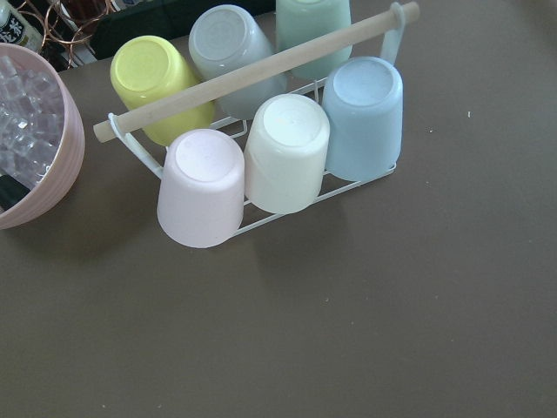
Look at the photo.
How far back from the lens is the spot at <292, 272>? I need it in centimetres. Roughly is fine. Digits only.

43

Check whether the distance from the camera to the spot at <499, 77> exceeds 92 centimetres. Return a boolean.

false

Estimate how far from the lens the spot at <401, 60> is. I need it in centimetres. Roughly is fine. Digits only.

48

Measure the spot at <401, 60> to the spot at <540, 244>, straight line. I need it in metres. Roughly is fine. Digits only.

0.25

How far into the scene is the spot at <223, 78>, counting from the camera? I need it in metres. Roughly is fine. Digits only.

0.29

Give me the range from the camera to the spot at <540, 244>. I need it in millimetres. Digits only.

413

